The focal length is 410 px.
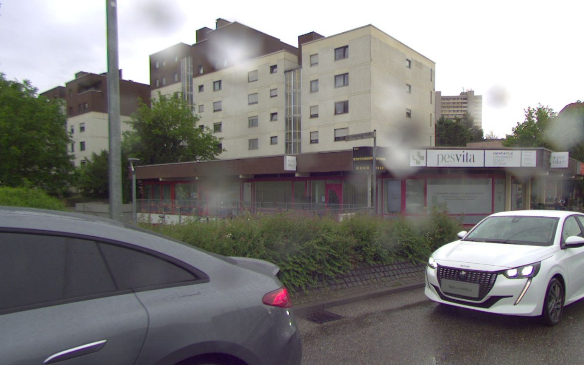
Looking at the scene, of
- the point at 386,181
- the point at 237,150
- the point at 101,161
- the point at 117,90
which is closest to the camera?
the point at 117,90

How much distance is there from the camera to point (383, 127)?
42042 mm

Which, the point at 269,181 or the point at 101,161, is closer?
the point at 269,181

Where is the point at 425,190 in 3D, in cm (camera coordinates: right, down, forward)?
(704, 38, 2117)

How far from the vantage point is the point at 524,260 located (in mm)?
4840

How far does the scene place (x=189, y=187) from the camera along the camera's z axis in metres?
37.2

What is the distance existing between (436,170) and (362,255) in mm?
15028

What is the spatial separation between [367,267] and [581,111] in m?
47.9

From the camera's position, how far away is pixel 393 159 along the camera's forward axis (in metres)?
20.2

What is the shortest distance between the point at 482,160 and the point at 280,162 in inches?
459

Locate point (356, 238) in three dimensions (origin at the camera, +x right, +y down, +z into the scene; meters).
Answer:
(1.20, 1.01, 7.56)

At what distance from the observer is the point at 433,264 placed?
5.81 metres

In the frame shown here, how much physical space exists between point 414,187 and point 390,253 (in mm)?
13935

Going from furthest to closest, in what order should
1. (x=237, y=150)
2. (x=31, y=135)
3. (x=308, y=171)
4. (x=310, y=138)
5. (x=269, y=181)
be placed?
(x=237, y=150), (x=310, y=138), (x=31, y=135), (x=269, y=181), (x=308, y=171)

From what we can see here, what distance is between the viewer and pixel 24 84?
271 inches

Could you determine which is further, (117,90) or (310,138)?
(310,138)

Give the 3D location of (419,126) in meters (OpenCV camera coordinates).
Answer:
(15.09, -6.33, 48.06)

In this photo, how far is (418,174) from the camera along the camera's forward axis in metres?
21.1

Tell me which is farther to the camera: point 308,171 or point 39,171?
point 39,171

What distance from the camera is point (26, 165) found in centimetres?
4099

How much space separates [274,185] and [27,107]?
2479 cm

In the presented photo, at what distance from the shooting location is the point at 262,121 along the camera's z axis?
50.8 m

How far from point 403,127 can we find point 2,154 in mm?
39725
